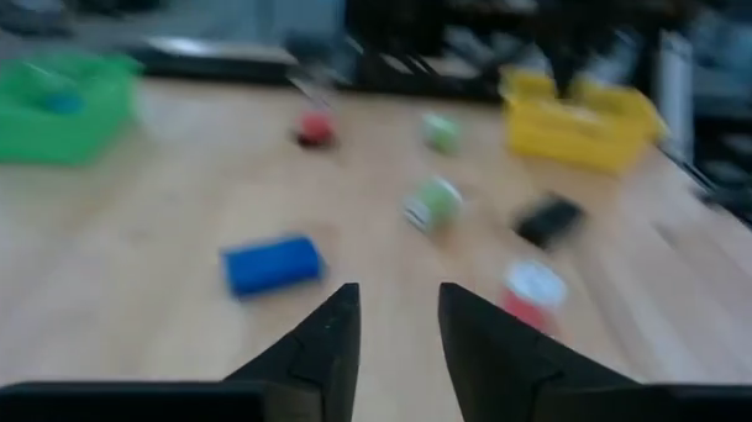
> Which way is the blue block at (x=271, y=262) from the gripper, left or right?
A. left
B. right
A.
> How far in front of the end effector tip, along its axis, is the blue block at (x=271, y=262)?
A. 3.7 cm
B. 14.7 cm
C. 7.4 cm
B.
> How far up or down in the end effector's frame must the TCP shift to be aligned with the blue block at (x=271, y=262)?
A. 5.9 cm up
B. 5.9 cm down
B.
